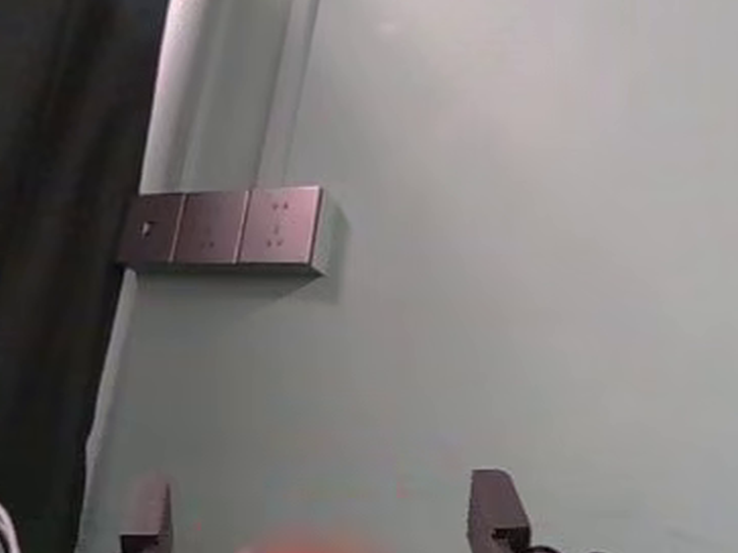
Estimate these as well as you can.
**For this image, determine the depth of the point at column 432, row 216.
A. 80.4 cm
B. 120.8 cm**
A

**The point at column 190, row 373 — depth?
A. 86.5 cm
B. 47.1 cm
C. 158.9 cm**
A

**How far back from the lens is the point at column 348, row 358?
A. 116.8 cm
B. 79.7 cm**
B

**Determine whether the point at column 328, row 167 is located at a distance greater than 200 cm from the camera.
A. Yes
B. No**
B

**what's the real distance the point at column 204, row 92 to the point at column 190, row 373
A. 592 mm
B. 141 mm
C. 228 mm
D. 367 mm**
D

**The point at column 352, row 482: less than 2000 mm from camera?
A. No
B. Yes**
B

